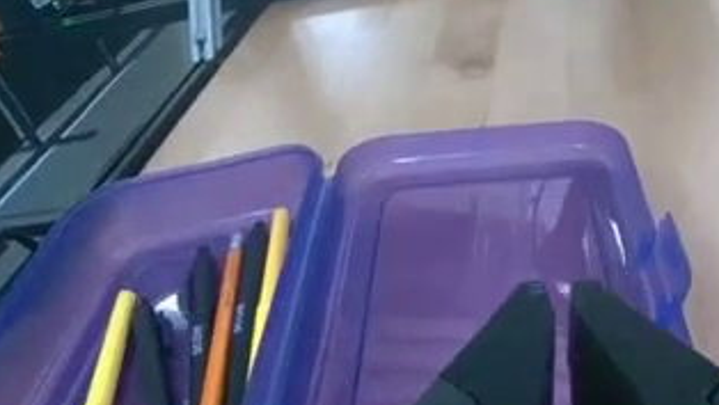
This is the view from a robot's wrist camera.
What's the difference between how far the open supply box at (443,234) is and how far the spot at pixel (665,367) is from the camera (meters)? 0.26 meters farther.
What's the difference between how far the spot at pixel (202,193) is and how far the spot at pixel (385,344) is from the camera (meters)? 0.11 meters farther.
What's the difference between how far the spot at pixel (321,5) is and how far the spot at pixel (307,113) is from the camera (meters)? 0.15 meters farther.
